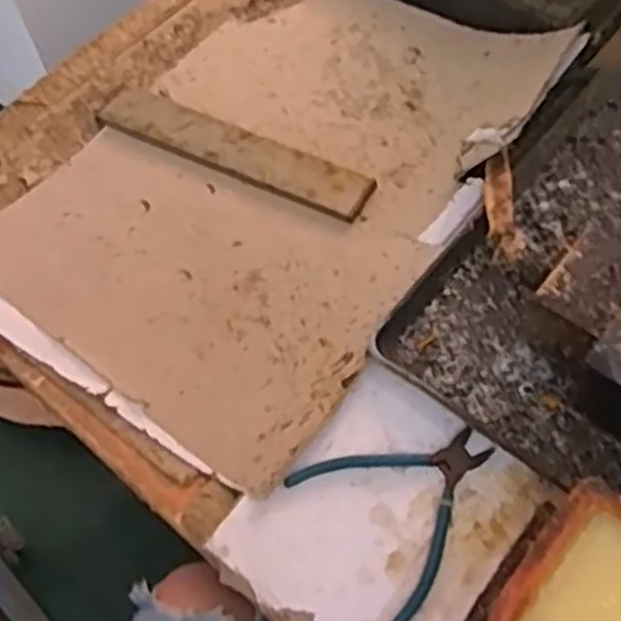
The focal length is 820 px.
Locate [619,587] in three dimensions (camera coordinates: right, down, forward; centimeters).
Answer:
(18.6, 16.6, 50.0)

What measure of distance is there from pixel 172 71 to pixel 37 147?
17.1 centimetres

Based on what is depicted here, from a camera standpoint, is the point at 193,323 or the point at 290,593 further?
the point at 193,323

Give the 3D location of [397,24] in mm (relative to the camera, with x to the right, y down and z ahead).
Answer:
(96, -319, 891)

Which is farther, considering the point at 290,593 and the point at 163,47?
the point at 163,47

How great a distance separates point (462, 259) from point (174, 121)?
0.344 m

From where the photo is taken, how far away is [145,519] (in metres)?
1.463

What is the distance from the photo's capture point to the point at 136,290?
74.4 centimetres

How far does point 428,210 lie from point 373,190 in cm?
5.9

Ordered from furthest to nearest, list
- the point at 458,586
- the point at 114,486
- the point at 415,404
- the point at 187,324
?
1. the point at 114,486
2. the point at 187,324
3. the point at 415,404
4. the point at 458,586

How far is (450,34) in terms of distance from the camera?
0.864 meters

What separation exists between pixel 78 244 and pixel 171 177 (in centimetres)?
11.3

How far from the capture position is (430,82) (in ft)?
2.763

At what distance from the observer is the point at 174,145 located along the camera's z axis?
0.831 metres

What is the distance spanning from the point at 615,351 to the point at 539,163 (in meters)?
0.258

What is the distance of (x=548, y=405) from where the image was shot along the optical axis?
626mm

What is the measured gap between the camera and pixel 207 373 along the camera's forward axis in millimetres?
702

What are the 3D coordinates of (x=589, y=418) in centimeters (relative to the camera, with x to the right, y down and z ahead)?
(21.0, 8.1, 61.7)

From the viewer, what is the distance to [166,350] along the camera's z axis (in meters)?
0.712

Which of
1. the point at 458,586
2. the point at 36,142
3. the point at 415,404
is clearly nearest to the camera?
the point at 458,586

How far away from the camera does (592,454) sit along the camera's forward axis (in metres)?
0.604

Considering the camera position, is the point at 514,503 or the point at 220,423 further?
the point at 220,423

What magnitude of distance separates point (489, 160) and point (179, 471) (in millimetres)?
375
